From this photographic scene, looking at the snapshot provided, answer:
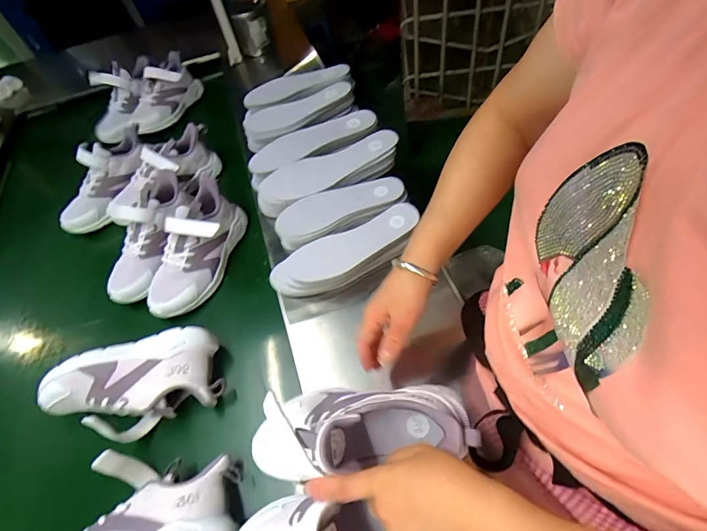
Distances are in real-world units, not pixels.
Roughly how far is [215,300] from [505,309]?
44.9cm

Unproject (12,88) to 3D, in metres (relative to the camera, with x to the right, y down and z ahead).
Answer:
(-0.958, -0.496, 1.062)

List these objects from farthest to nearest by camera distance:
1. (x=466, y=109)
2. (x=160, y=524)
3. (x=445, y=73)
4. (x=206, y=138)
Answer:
(x=466, y=109), (x=445, y=73), (x=206, y=138), (x=160, y=524)

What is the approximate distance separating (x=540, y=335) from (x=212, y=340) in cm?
40.2

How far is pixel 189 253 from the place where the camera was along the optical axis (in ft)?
1.894

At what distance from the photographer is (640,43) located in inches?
7.42

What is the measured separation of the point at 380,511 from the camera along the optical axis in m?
0.281

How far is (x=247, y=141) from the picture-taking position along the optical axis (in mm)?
722

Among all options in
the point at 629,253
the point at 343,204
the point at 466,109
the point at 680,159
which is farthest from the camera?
the point at 466,109

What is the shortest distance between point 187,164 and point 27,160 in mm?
711

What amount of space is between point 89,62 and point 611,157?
6.966 feet

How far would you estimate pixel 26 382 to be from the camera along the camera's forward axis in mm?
645

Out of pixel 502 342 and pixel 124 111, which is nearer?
pixel 502 342

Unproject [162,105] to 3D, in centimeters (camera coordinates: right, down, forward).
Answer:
(-45.1, -37.7, 89.5)

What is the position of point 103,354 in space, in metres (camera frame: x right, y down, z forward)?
(-0.315, 0.111, 0.476)

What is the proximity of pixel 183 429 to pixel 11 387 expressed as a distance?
0.367 meters

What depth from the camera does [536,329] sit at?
0.954ft

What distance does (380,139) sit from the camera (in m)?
0.652

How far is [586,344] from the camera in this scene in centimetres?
20.8

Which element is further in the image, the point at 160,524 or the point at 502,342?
the point at 160,524

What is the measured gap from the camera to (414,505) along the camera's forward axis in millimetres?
273

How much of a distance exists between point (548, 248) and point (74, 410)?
1.901 feet

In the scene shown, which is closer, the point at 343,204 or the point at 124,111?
the point at 343,204
